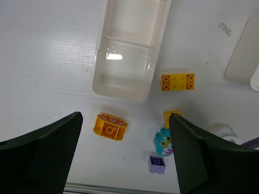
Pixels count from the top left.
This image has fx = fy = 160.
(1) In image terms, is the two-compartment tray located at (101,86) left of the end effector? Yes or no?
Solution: Yes
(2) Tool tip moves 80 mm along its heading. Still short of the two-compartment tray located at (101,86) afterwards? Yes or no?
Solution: Yes
